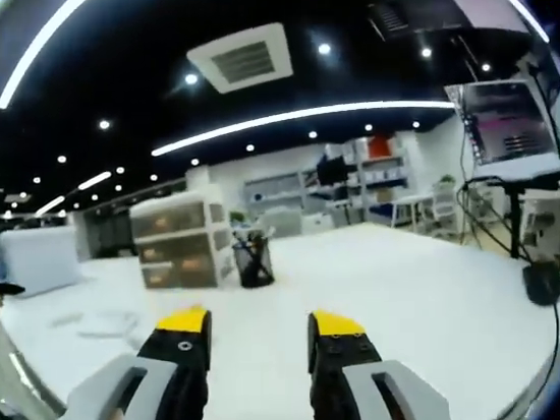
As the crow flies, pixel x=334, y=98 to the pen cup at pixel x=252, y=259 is 371.4 centimeters.
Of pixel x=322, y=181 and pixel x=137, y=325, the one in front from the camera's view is pixel x=137, y=325.
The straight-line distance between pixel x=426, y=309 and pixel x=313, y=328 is 23.0 centimeters.
